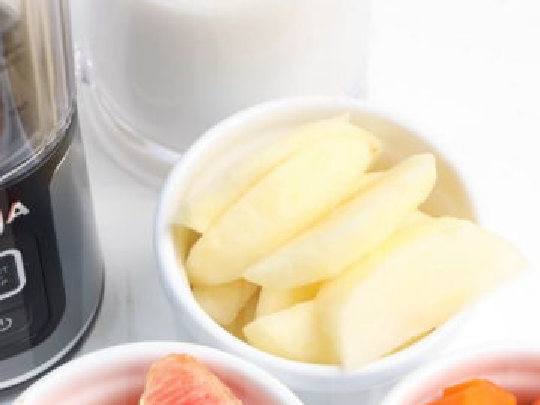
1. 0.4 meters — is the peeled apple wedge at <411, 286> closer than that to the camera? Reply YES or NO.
NO
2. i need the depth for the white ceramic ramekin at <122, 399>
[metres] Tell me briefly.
Approximately 0.583 meters.
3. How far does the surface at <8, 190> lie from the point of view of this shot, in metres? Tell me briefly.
It's about 0.564 meters away.
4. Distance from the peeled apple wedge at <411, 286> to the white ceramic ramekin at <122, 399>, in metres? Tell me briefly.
Roughly 0.080 meters.
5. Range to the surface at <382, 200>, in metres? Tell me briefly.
I'd say 0.584 meters.
